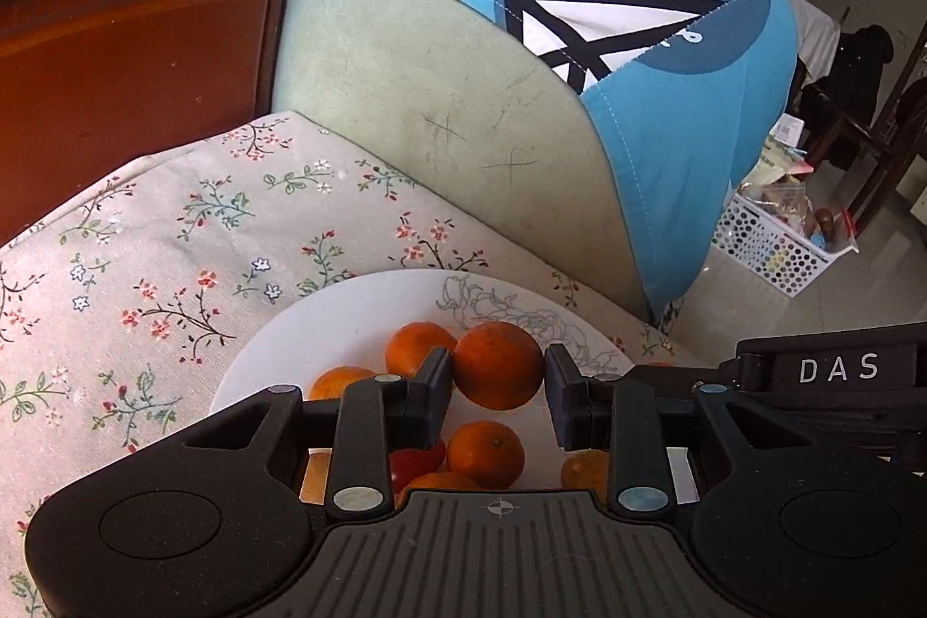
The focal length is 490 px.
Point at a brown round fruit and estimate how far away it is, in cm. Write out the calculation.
Pixel: (499, 364)
Opposite edges: (498, 322), (498, 410)
Size in the image = 410 − 322 = 88 px
Real size ≈ 2.7 cm
Depth = focal length × real size ÷ size in the image = 490 × 2.7 ÷ 88 = 15.0 cm
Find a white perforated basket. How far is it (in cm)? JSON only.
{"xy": [749, 235], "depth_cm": 105.0}
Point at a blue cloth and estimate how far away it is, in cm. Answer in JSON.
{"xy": [684, 117], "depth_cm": 22.0}
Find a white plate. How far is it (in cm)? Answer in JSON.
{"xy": [347, 323], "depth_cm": 20.7}
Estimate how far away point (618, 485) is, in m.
0.06
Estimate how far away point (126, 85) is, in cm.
20.8
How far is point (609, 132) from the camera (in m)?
0.23
